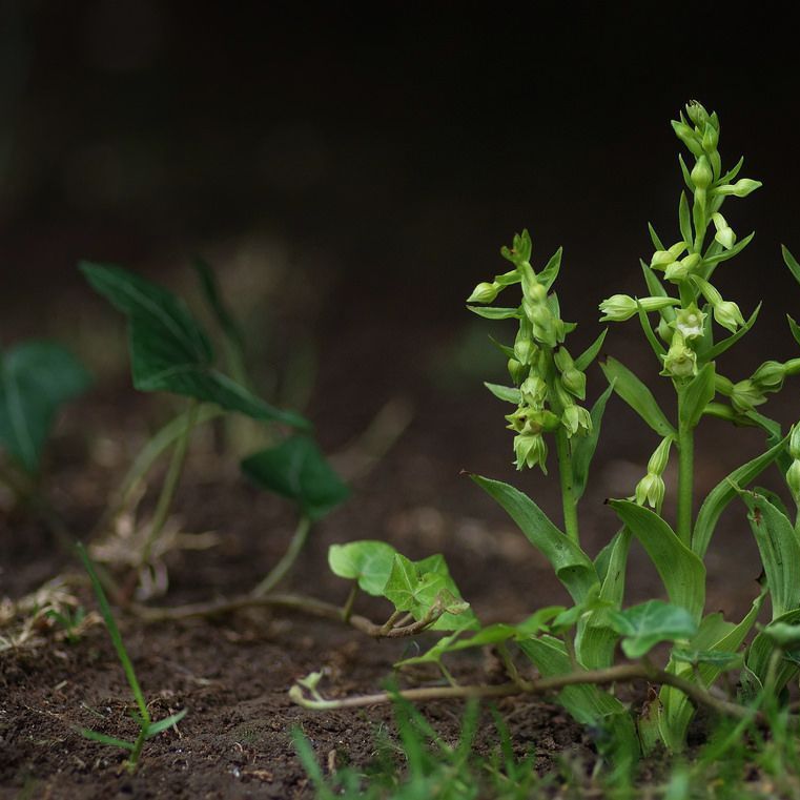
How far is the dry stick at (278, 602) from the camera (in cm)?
134.9
